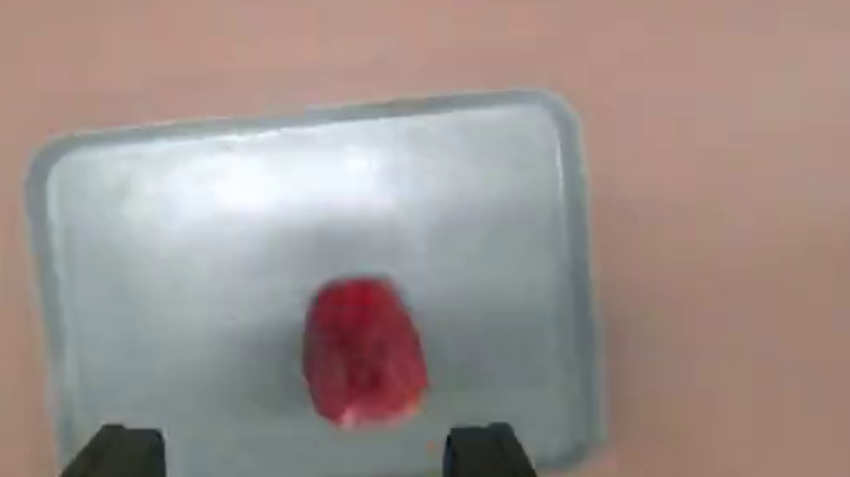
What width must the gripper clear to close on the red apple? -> 68 millimetres
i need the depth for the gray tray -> 416 millimetres
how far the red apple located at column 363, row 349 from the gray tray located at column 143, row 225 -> 164 millimetres
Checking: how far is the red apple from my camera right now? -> 361 millimetres
